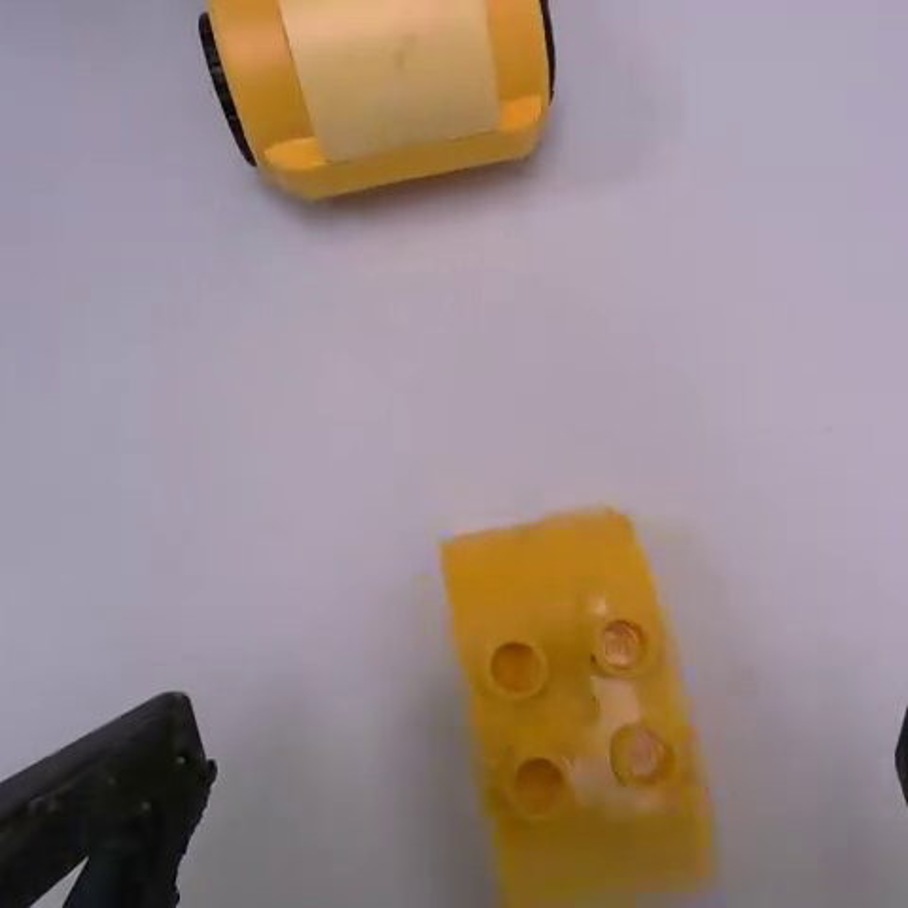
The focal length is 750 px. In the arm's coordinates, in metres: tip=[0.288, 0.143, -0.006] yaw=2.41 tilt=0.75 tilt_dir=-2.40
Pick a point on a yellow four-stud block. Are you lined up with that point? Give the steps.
Yellow four-stud block: at (572, 566)
Going straight down, the gripper lands at: (546, 730)
Offset right in the picture: about 0.003 m
Offset up in the picture: about 0.023 m
Picture right, in the arm's axes = (cos(yaw), sin(yaw)) = (cos(2.41), sin(2.41)) = (-0.744, 0.668)
Picture up, in the arm's axes = (-sin(yaw), cos(yaw)) = (-0.668, -0.744)
Move = offset right * picture right + offset up * picture up = 0.003 * (-0.744, 0.668) + 0.023 * (-0.668, -0.744) = (-0.018, -0.015) m
Target = tip + move = (0.288, 0.143) + (-0.018, -0.015) = (0.270, 0.128) m
Length of the move = sqrt((-0.018)^2 + (-0.015)^2) = 0.023 m
Lined up (within 0.02 m)? 0.023 >= 0.02, so no
